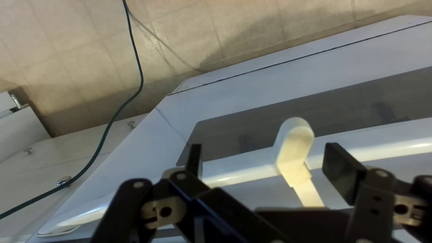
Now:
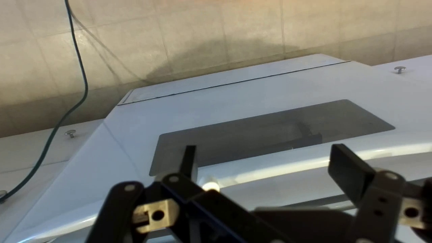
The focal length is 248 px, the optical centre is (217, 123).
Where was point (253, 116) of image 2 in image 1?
[303, 96]
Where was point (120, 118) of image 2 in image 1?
[167, 107]
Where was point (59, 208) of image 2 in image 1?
[92, 196]
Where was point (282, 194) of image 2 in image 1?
[323, 195]
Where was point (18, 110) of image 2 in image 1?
[95, 106]
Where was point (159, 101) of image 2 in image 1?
[206, 88]
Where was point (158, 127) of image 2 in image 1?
[200, 114]
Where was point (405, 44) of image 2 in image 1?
out of view
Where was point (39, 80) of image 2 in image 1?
[108, 78]
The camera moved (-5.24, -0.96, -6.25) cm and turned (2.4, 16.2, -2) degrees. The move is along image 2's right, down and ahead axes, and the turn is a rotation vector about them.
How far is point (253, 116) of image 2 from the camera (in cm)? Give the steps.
In image 1: (303, 96)
Lens distortion: small
Corrected for the turn = (303, 96) rotated by (-2.4, -16.2, 2) degrees = (230, 109)
Shift in x = 230 - 253 = -23 px
Pixels from centre = 230 - 217 = 13 px
Depth = (focal length * move right - pixels from centre * move ahead) / shift = (248 * (-5.24) - 13 * (-6.25)) / (-23) = (-1299.52 - (-81.25)) / (-23) = -1218.27 / (-23) = 53.0 cm
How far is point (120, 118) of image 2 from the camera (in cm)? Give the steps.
In image 1: (167, 107)
Lens distortion: small
Corrected for the turn = (167, 107) rotated by (-2.4, -16.2, 2) degrees = (88, 113)
Shift in x = 88 - 120 = -32 px
Pixels from centre = 88 - 217 = -129 px
Depth = (focal length * move right - pixels from centre * move ahead) / shift = (248 * (-5.24) - (-129) * (-6.25)) / (-32) = (-1299.52 - 806.25) / (-32) = -2105.77 / (-32) = 65.8 cm
